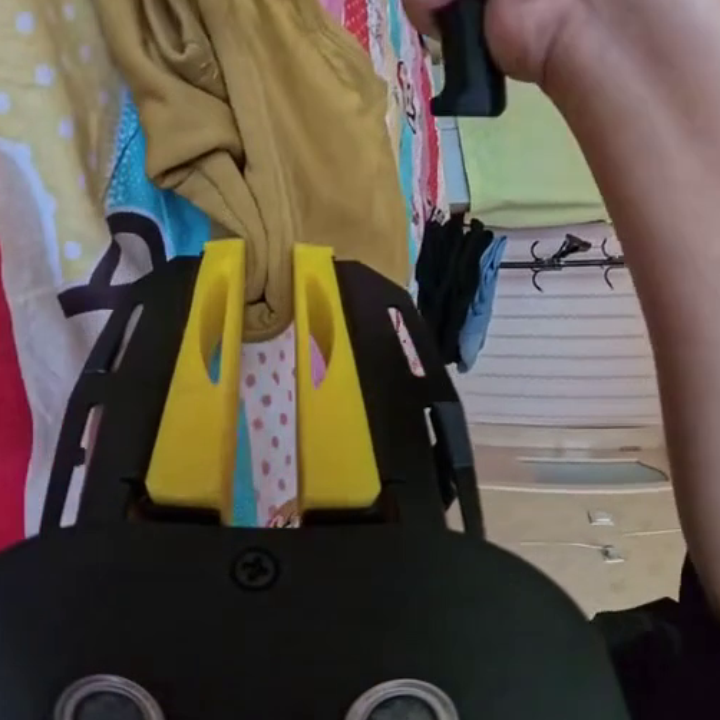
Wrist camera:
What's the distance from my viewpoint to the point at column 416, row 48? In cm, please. The camera is 85.9 centimetres from the point at column 416, row 48.
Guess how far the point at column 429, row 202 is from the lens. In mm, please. It's 923 millimetres away.
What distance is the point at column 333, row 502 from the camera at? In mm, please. The camera is 70 millimetres from the point at column 333, row 502.
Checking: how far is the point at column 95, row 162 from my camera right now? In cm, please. Maybe 11.3 centimetres.
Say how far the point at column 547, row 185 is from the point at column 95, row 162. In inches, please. Roughly 82.4 inches in a straight line.
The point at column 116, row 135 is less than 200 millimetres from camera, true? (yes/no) Yes
